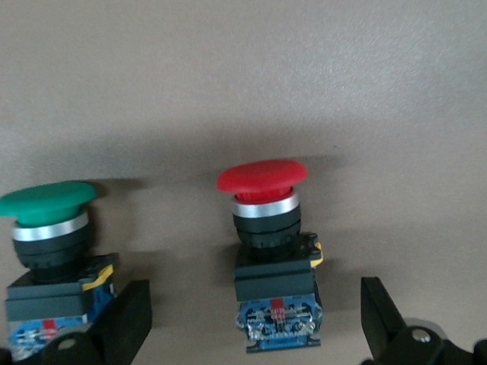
Relative to the green-capped button near (46, 204), which way, left or right in the camera view, is the gripper's sideways misalignment? -> Right
In the camera image, which side of the green-capped button near (46, 204), left or right, is the one farther from the gripper? -> Left
